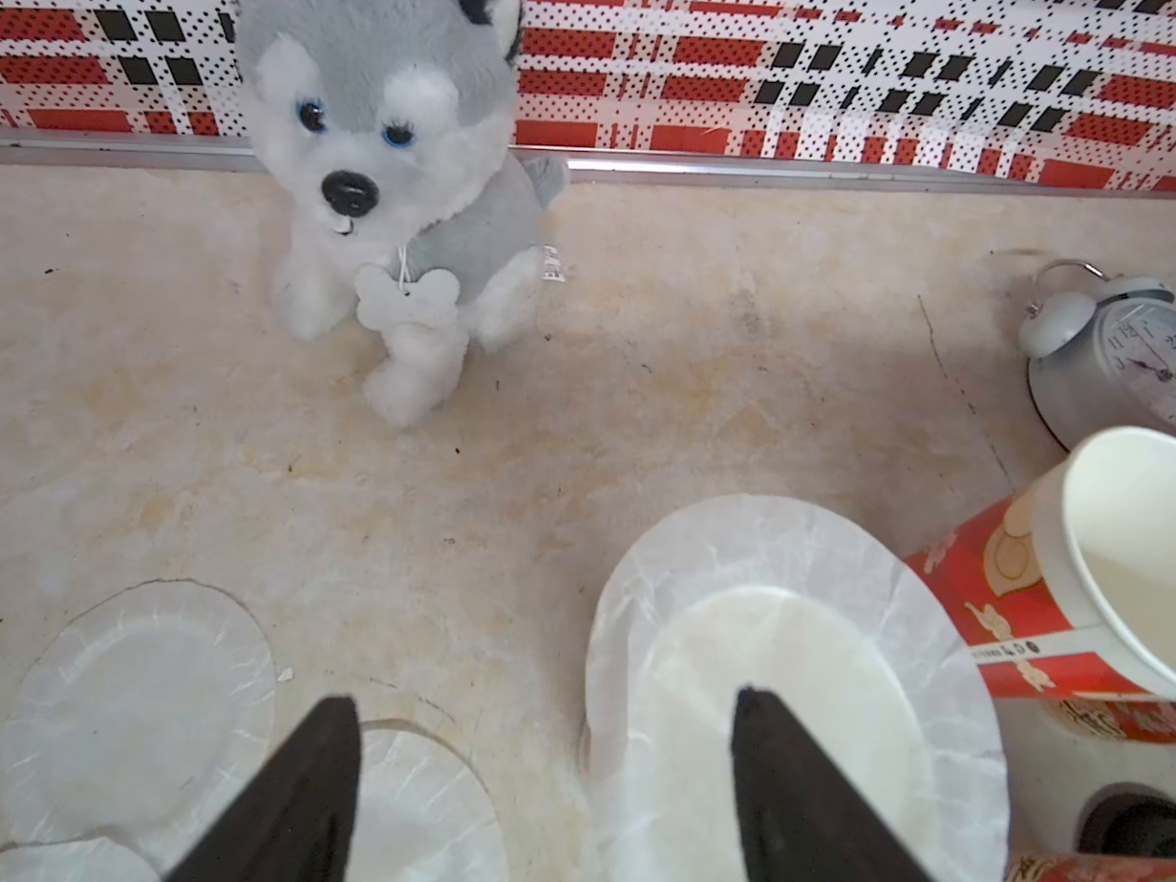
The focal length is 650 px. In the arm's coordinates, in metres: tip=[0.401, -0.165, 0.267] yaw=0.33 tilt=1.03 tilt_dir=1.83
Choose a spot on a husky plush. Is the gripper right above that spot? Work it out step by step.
Husky plush: at (377, 32)
Where the gripper would land: (480, 768)
Gap right in the image ≈ -0.056 m
Gap up in the image ≈ 0.215 m
Image right, in the arm's axes = (cos(yaw), sin(yaw)) = (cos(0.33), sin(0.33)) = (0.946, 0.324)
Image up, in the arm's axes = (-sin(yaw), cos(yaw)) = (-0.324, 0.946)
Move = gap right · image right + gap up · image up = -0.056 · (0.946, 0.324) + 0.215 · (-0.324, 0.946) = (-0.123, 0.185) m
Goal = tip + move = (0.401, -0.165) + (-0.123, 0.185) = (0.278, 0.020) m
Length of the move = √((-0.123)² + 0.185²) = 0.222 m
Lined up (within 0.02 m)? 0.222 ≥ 0.02, so no
